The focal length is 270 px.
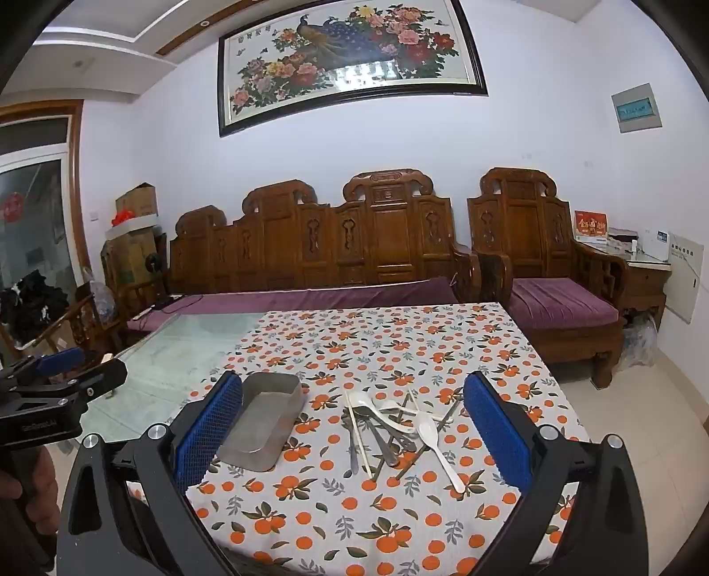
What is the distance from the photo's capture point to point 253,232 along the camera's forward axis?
1694mm

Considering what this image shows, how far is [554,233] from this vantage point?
1.273m

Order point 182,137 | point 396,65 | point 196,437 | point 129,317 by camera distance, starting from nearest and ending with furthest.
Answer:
1. point 196,437
2. point 396,65
3. point 129,317
4. point 182,137

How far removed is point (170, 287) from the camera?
75.08 inches

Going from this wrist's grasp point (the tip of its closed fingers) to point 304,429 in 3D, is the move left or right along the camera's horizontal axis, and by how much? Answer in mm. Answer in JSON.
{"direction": "left", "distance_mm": 88}

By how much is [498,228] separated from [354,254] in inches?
33.80

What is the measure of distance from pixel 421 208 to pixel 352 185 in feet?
1.388

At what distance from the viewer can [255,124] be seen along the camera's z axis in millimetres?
1491

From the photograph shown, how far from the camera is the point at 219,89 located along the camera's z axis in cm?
141.5

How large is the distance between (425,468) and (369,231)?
4.457 ft

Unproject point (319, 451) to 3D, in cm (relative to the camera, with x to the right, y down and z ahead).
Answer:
(-5.5, 25.0, 39.7)

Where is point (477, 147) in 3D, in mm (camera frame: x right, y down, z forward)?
(733, -890, 1306)

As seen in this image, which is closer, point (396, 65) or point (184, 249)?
point (396, 65)

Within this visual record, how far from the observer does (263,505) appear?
29.3cm

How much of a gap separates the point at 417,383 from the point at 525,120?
1.697m

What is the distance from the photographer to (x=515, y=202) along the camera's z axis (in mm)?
1314

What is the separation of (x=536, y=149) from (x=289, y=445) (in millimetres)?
1874

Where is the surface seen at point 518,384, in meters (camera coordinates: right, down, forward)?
(0.340, 0.175, 0.466)

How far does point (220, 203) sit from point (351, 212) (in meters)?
0.993

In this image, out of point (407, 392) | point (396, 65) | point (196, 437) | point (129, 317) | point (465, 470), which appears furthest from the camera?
point (129, 317)

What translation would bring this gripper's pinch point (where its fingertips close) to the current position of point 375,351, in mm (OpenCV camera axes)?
(56, 95, 548)

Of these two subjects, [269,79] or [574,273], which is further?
[269,79]

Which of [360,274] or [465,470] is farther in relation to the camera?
[360,274]

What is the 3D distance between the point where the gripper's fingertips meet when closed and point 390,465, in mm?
313

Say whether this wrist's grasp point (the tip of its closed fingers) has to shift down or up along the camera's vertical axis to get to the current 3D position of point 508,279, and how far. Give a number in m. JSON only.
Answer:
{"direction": "up", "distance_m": 0.109}

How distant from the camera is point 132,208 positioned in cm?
162.3

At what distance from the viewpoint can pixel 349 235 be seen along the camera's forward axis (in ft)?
5.125
